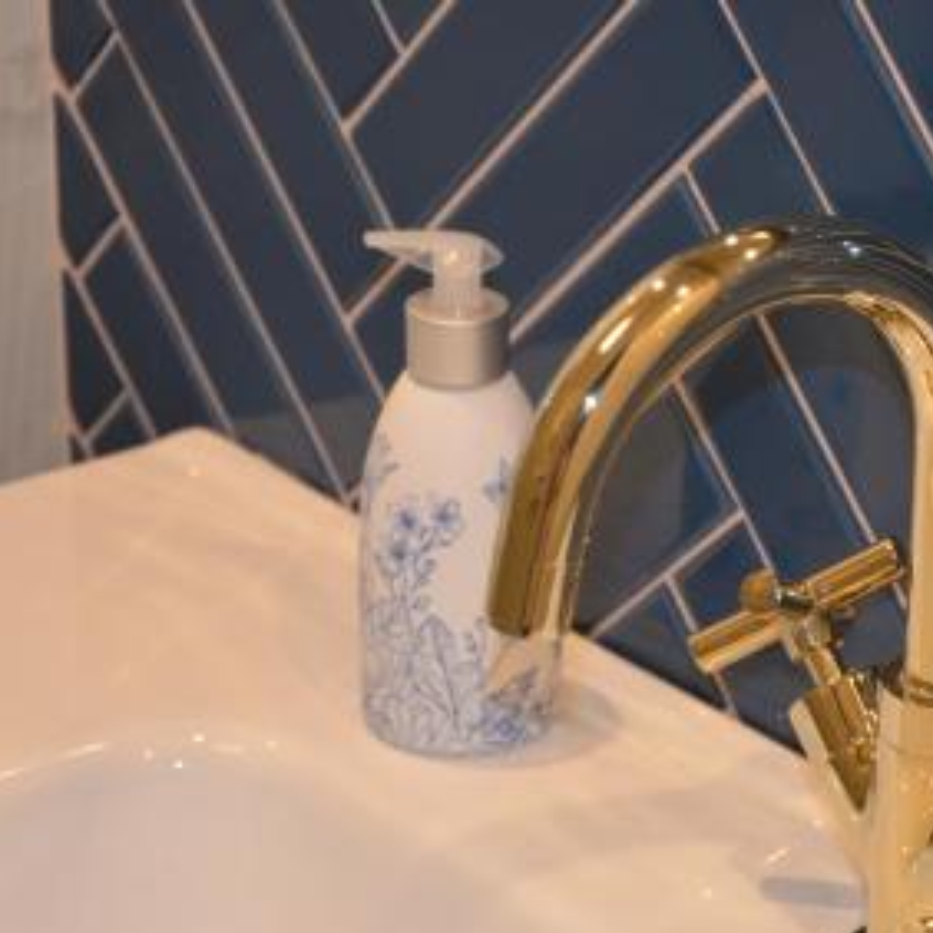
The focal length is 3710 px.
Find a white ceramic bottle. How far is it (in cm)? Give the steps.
Location: (441, 517)
Opposite edges: (435, 749), (448, 233)
Size in the image = √((448 − 435)² + (749 − 233)²) = 516 px
Actual size ≈ 18.1 cm
Depth = focal length × actual size ÷ size in the image = 3710 × 18.1 ÷ 516 = 130.1 cm
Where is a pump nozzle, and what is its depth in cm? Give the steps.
Location: (451, 306)
Opposite edges: (425, 229), (474, 385)
Size in the image = √((474 − 425)² + (385 − 229)²) = 164 px
Actual size ≈ 5.7 cm
Depth = focal length × actual size ÷ size in the image = 3710 × 5.7 ÷ 164 = 128.9 cm
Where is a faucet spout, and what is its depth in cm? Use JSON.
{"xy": [891, 709], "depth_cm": 120.9}
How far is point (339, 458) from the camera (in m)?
1.503
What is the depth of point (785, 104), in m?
1.285
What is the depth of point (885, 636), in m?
1.319
